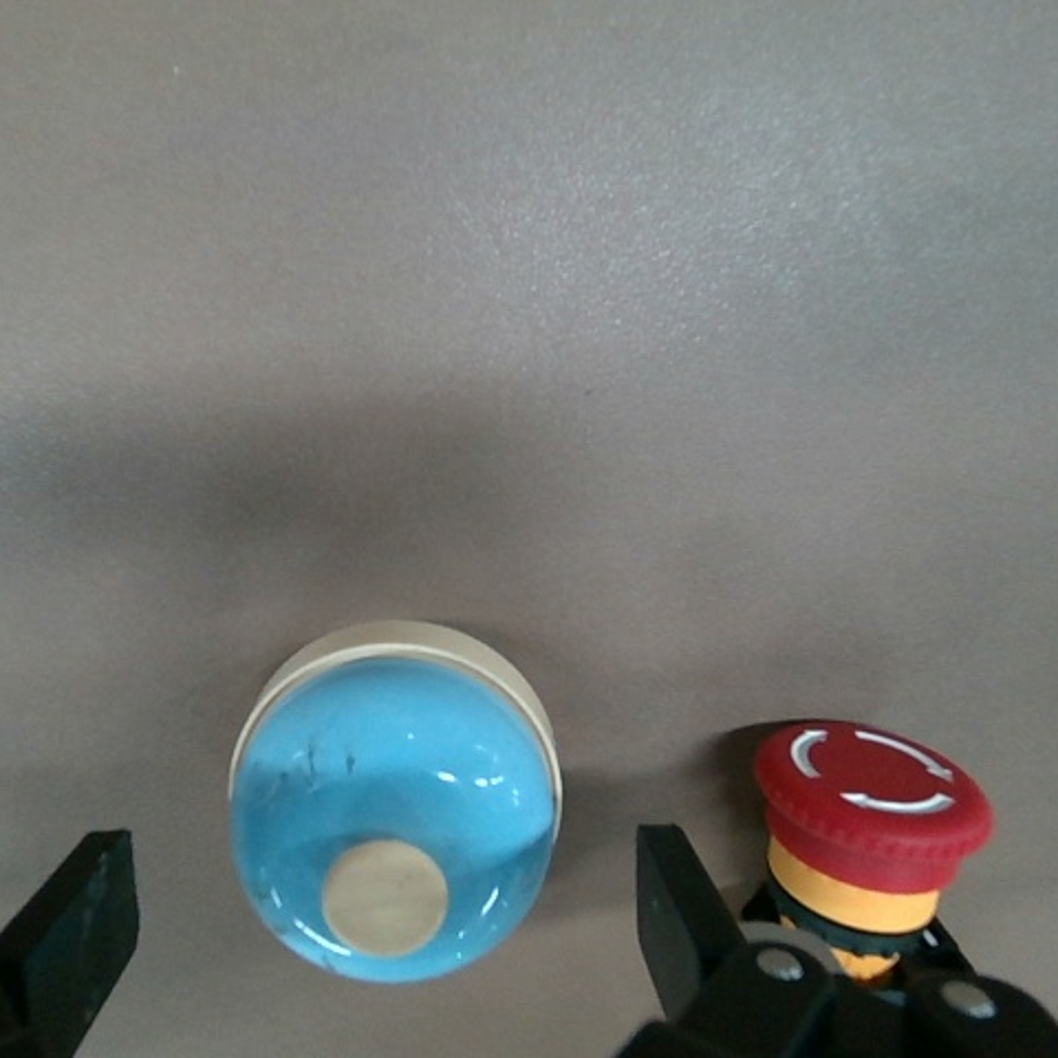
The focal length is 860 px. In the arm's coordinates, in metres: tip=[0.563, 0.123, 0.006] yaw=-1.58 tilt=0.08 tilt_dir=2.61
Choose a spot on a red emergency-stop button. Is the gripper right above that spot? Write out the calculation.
Red emergency-stop button: at (869, 827)
Where the gripper would land: (385, 843)
Error right in the image ≈ 0.082 m
Error up in the image ≈ 0.015 m
Image right, in the arm's axes = (cos(yaw), sin(yaw)) = (cos(-1.58), sin(-1.58)) = (-0.009, -1.000)
Image up, in the arm's axes = (-sin(yaw), cos(yaw)) = (1.000, -0.009)
Move = error right · image right + error up · image up = 0.082 · (-0.009, -1.000) + 0.015 · (1.000, -0.009) = (0.014, -0.082) m
Target = tip + move = (0.563, 0.123) + (0.014, -0.082) = (0.577, 0.041) m
Distance to move = √(0.014² + (-0.082)²) = 0.083 m
Lined up (within 0.02 m)? 0.083 ≥ 0.02, so no
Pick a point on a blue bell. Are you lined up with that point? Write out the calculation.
Blue bell: at (397, 799)
Where the gripper would land: (385, 843)
Error right in the image ≈ 0.005 m
Error up in the image ≈ 0.021 m
Image right, in the arm's axes = (cos(yaw), sin(yaw)) = (cos(-1.58), sin(-1.58)) = (-0.009, -1.000)
Image up, in the arm's axes = (-sin(yaw), cos(yaw)) = (1.000, -0.009)
Move = error right · image right + error up · image up = 0.005 · (-0.009, -1.000) + 0.021 · (1.000, -0.009) = (0.021, -0.005) m
Target = tip + move = (0.563, 0.123) + (0.021, -0.005) = (0.584, 0.118) m
Distance to move = √(0.021² + (-0.005)²) = 0.022 m
Lined up (within 0.02 m)? 0.022 ≥ 0.02, so no
